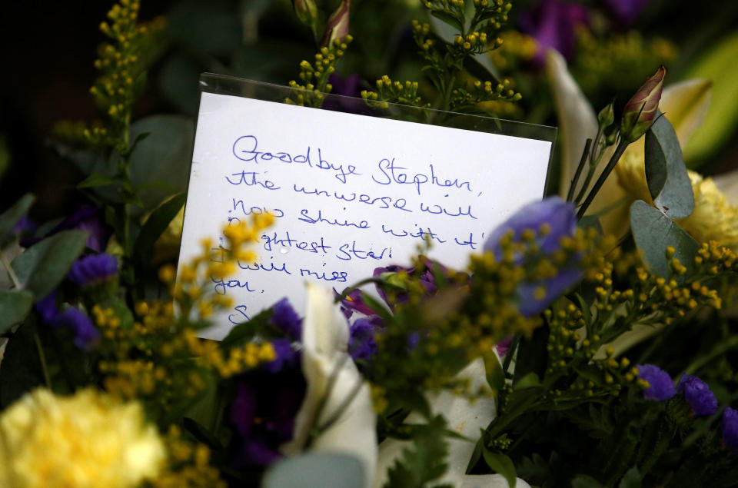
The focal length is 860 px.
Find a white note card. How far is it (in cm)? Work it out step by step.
Pixel: (346, 194)
Edge pixels: (186, 207), (543, 179)
Size in pixels = sqrt((543 - 186)^2 + (207 - 179)^2) = 358 px
Physical size: about 10.0 cm
Depth = focal length * physical size / size in pixels = 860 * 10.0 / 358 = 24.0 cm
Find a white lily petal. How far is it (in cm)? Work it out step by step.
Pixel: (569, 115)
Edge pixels: (556, 51), (564, 195)
Size in pixels = sqrt((564 - 556)^2 + (195 - 51)^2) = 144 px
Physical size: about 5.1 cm
Depth = focal length * physical size / size in pixels = 860 * 5.1 / 144 = 30.5 cm
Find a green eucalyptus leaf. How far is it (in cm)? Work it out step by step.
Pixel: (667, 170)
Edge pixels: (656, 119), (678, 217)
Size in pixels = sqrt((678 - 656)^2 + (217 - 119)^2) = 100 px
Physical size: about 2.8 cm
Depth = focal length * physical size / size in pixels = 860 * 2.8 / 100 = 24.1 cm
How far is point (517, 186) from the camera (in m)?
0.241
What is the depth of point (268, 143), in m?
0.240
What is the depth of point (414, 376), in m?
0.183
